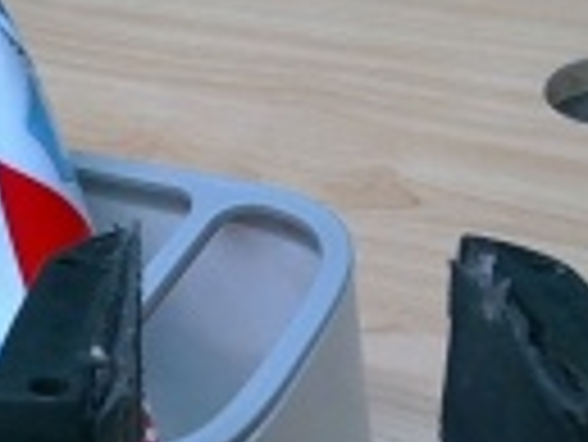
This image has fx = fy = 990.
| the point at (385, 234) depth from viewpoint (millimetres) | 362 |
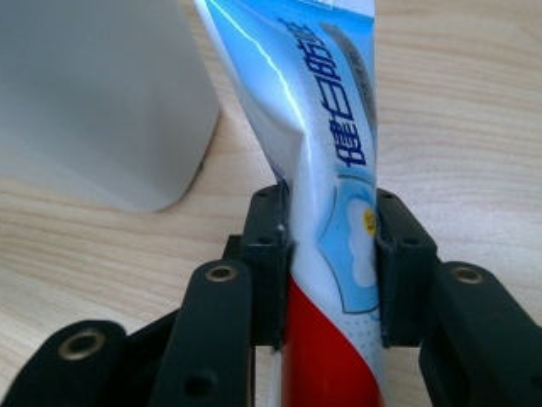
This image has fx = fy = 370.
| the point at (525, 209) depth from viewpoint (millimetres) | 140 |
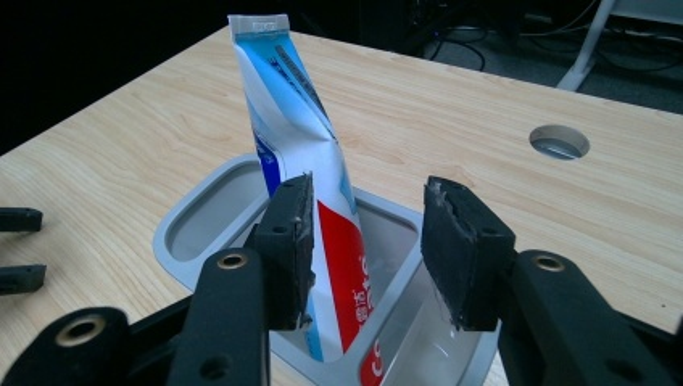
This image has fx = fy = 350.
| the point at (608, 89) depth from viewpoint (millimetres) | 1321 |
